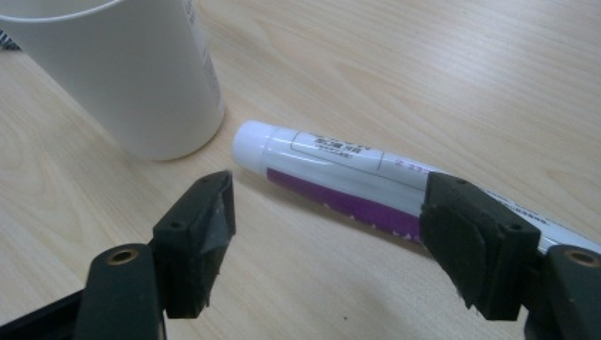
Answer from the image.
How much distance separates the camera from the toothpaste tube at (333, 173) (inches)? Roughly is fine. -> 6
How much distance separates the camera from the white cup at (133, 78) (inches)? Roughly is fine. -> 5
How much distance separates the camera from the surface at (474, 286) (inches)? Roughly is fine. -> 3
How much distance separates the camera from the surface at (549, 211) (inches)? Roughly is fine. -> 6
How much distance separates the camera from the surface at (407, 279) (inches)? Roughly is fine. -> 6
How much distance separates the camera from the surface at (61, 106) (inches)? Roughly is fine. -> 9
